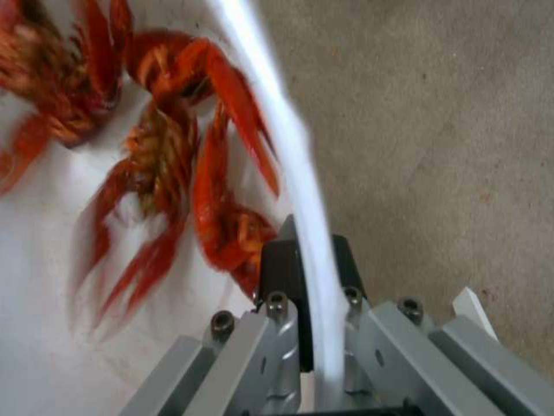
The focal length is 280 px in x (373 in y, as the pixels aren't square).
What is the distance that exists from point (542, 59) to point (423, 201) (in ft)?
0.967

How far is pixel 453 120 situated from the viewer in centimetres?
60.0

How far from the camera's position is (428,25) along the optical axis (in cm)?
58.2

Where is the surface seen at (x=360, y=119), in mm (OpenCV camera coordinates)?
(187, -149, 632)

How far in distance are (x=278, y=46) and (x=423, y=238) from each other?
18.36 inches

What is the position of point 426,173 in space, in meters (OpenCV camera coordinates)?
(0.332, -0.059, 0.627)

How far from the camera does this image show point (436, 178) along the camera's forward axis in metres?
0.625

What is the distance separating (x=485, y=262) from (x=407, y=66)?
0.374 metres

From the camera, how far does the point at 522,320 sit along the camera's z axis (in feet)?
2.112

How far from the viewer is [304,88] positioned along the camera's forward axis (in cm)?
64.2

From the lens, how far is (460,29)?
1.878 ft

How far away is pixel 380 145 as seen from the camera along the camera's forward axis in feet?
2.079

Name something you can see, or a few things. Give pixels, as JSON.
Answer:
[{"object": "shrimp", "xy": [168, 167]}]

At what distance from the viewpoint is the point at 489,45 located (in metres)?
0.568

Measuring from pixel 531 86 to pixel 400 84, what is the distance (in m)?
0.251
